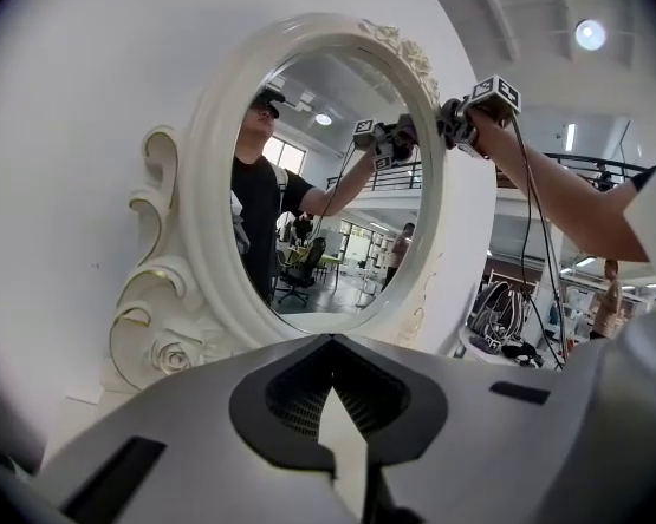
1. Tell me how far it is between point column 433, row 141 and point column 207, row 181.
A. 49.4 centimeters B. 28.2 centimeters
A.
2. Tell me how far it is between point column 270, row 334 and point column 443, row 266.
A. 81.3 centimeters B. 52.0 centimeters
B.
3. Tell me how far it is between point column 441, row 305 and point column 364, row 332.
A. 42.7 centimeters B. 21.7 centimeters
A.
